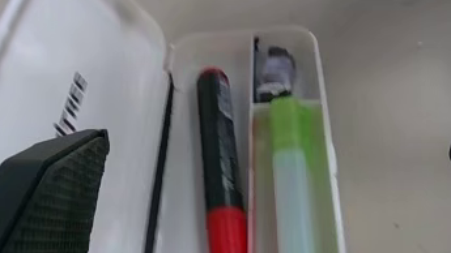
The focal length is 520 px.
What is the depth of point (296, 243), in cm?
21.9
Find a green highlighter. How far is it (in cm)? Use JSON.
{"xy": [288, 115], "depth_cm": 26.4}
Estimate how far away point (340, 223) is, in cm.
22.5
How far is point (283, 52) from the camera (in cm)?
30.0
